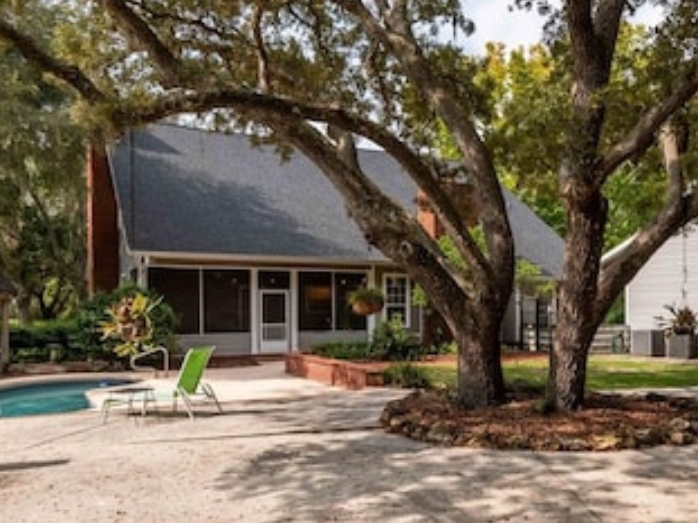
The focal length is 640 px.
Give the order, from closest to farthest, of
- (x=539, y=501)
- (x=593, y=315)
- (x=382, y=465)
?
(x=539, y=501) < (x=382, y=465) < (x=593, y=315)

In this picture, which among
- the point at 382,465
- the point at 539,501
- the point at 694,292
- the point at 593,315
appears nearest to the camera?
the point at 539,501

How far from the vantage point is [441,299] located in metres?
8.48

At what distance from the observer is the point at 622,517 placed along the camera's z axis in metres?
4.41

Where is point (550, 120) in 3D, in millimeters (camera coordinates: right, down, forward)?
(2688, -1843, 8497)

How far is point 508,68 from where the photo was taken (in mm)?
24090

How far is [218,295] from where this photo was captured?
19.0m

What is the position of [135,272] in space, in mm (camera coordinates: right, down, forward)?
(-5907, 375, 18380)

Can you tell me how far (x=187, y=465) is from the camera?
20.8 ft

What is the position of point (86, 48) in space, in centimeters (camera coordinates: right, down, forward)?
(-401, -324, 1040)

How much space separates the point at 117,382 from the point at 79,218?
35.0ft

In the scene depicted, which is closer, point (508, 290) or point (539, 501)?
point (539, 501)

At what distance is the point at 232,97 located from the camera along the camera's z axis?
710 centimetres

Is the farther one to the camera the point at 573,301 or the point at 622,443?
the point at 573,301

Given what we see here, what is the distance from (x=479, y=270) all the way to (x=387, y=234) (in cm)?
135

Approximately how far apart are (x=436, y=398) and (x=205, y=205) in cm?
1272

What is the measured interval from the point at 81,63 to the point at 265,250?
9084 mm

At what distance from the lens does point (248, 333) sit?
19345 millimetres

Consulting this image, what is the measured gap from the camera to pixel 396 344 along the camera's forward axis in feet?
51.3

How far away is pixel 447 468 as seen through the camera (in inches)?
233

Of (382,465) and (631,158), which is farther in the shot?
(631,158)

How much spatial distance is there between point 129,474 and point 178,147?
17.7m

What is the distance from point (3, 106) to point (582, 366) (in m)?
16.0
